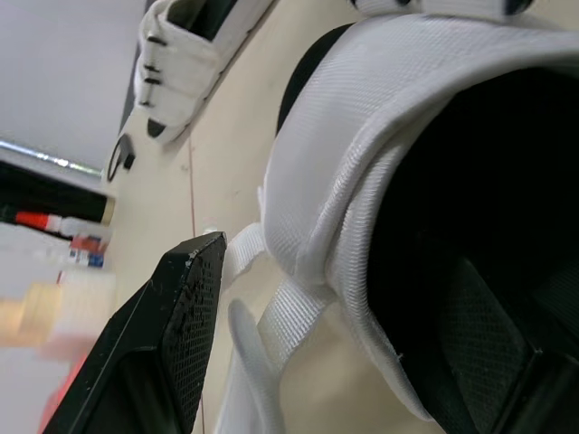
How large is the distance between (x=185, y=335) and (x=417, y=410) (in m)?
0.060

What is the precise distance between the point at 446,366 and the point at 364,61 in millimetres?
76

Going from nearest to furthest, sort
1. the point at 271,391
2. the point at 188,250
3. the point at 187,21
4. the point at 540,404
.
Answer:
the point at 540,404 → the point at 188,250 → the point at 271,391 → the point at 187,21

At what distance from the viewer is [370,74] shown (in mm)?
83

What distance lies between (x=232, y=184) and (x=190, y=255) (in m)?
0.212

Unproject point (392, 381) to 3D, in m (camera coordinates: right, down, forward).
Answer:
(0.024, 0.040, 0.085)

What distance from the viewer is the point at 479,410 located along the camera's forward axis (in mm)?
68

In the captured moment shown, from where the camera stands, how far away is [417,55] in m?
0.077

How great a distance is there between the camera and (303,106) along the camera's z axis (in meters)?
0.097

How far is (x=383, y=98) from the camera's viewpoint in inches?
2.90

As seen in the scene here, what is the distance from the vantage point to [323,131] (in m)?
0.084

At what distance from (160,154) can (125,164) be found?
0.155 meters

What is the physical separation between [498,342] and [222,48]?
1.143 feet

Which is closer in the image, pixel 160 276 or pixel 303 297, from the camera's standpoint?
pixel 160 276

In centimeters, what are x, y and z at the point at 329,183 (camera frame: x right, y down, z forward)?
(0.8, -0.7, 7.7)

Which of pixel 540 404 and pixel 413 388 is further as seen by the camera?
pixel 413 388

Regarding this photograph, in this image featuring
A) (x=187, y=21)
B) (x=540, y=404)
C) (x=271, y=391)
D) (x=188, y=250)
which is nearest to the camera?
(x=540, y=404)

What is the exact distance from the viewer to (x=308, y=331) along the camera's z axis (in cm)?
9.3

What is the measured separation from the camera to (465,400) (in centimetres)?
7.4

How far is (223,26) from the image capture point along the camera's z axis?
1.059 ft

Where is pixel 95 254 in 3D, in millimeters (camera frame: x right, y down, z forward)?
(-280, 55, 500)

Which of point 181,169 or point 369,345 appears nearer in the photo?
point 369,345

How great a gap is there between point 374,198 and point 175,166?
384 mm
